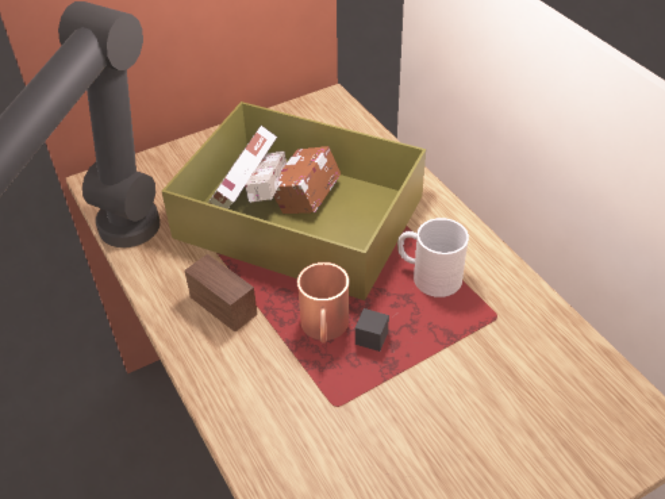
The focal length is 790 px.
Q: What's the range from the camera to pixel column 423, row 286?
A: ~140 centimetres
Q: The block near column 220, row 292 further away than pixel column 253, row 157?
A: no
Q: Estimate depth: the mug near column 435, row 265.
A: ~135 centimetres
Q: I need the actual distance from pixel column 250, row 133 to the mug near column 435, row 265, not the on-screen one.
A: ~54 centimetres
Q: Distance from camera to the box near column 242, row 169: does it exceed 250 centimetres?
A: no
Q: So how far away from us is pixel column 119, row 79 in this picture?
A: ~133 centimetres
